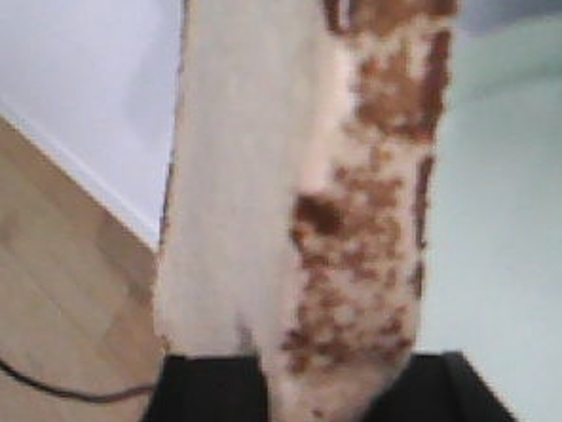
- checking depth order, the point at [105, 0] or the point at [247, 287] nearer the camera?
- The point at [247, 287].
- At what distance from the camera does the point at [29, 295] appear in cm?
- 179.5 cm.
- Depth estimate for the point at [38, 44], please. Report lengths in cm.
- 51.3 cm.
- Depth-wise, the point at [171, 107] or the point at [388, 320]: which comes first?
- The point at [388, 320].
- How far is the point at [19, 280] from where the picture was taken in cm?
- 181.7 cm.
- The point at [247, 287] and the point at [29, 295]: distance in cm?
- 175.8 cm.
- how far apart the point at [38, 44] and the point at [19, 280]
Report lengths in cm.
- 137.4 cm.
